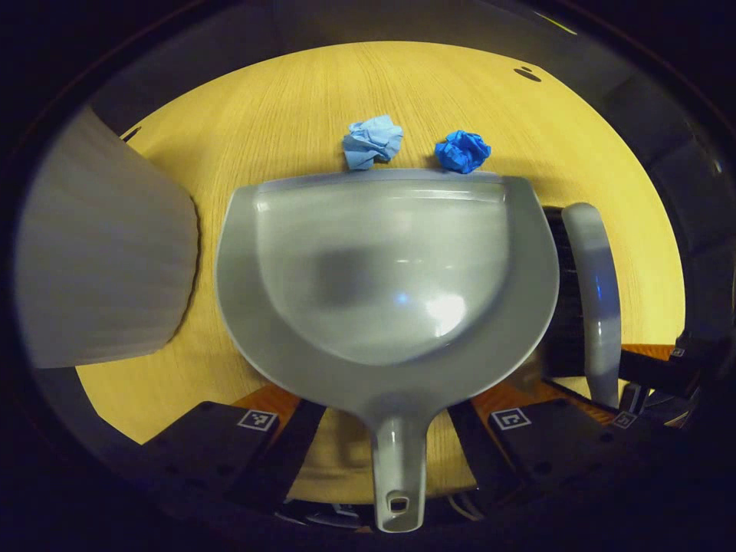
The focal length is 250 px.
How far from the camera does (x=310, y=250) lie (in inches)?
5.55

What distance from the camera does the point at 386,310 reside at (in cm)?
13.6

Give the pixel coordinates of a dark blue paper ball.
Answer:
(464, 152)

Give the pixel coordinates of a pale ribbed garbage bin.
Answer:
[106, 252]

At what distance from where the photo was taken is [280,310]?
13.7cm

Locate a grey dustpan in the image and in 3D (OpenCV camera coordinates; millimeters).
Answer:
(381,268), at (8, -5, 139)

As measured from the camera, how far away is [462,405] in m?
0.092

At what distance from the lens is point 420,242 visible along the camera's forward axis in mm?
139

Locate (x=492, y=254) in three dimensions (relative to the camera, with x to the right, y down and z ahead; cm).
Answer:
(7.6, -1.5, 13.6)

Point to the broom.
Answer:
(592,299)

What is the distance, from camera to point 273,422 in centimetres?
7.1

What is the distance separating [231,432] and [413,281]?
123 mm

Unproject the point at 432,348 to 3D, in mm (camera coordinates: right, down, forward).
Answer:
(36, 46, 129)

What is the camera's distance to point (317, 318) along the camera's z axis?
0.449 ft

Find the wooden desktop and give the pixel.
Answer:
(320, 100)

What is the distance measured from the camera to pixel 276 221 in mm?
143

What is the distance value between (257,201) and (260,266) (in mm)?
50

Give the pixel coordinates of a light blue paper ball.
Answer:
(372,142)

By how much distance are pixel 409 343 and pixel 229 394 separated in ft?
0.463

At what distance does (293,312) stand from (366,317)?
4.3 cm
